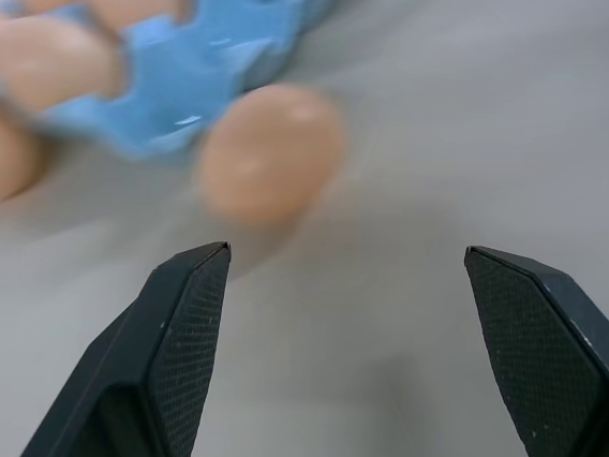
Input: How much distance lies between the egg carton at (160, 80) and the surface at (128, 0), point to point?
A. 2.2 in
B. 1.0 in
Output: A.
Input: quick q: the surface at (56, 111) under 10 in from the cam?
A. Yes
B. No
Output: A.
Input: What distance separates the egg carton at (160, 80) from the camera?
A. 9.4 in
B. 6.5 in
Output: B.
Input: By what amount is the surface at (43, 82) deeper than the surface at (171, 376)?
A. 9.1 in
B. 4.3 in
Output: B.
